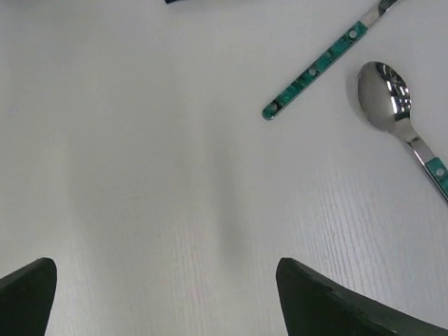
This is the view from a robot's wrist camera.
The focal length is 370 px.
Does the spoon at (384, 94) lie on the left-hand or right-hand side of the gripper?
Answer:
right
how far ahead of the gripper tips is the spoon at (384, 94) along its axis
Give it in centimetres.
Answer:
approximately 19.2 cm
